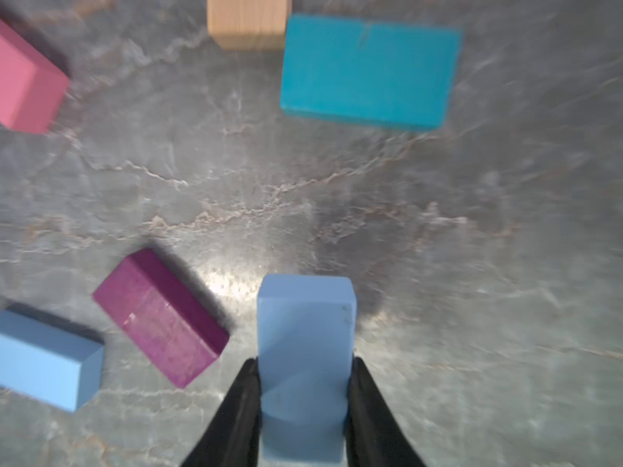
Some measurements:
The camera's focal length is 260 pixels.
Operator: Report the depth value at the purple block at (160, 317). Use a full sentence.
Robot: The z-distance from the camera to the purple block at (160, 317) is 11.6 cm.
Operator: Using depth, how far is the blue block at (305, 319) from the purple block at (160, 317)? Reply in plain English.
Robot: Straight-line distance, the blue block at (305, 319) to the purple block at (160, 317): 7.8 cm.
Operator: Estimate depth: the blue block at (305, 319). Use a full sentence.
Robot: In this image, the depth of the blue block at (305, 319) is roughly 7.7 cm.
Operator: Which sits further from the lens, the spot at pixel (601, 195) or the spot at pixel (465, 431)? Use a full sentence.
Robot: Of the spot at pixel (465, 431) and the spot at pixel (601, 195), the one with the larger depth is the spot at pixel (465, 431).
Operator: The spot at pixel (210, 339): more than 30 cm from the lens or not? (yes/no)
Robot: No.
